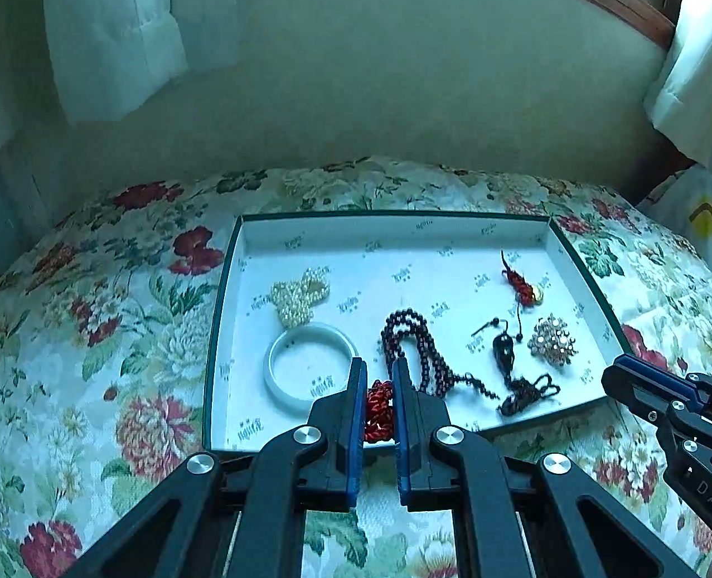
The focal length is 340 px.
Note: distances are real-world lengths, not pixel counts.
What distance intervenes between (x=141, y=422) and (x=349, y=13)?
0.51 metres

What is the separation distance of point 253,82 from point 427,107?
0.872ft

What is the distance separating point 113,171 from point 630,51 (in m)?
0.95

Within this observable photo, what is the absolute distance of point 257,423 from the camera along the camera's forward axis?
212mm

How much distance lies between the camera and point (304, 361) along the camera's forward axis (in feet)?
0.81

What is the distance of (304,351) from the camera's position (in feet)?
0.82

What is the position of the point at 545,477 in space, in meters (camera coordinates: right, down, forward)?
(0.039, 0.040, 0.057)

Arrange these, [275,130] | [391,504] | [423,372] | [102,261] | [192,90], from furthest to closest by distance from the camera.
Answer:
1. [275,130]
2. [192,90]
3. [102,261]
4. [423,372]
5. [391,504]

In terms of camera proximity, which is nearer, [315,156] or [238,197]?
[238,197]

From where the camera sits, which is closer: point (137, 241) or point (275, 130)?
point (137, 241)

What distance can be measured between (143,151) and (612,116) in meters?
0.86

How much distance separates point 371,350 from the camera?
0.26 meters

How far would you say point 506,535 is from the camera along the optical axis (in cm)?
4.4

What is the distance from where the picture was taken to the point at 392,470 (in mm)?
198

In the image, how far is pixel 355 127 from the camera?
1.593 ft

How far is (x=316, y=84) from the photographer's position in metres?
0.42

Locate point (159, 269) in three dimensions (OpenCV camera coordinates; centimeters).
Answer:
(-19.7, -1.9, 30.3)

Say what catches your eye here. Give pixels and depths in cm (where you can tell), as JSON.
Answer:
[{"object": "flowery tablecloth", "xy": [73, 370]}, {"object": "tray", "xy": [215, 370], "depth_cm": 20.9}, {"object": "red knotted cord charm", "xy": [378, 415]}, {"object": "sparkly brooch", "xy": [552, 341], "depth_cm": 24.9}, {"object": "gold bead", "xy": [538, 295], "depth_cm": 29.4}, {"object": "black cord", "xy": [503, 350]}]
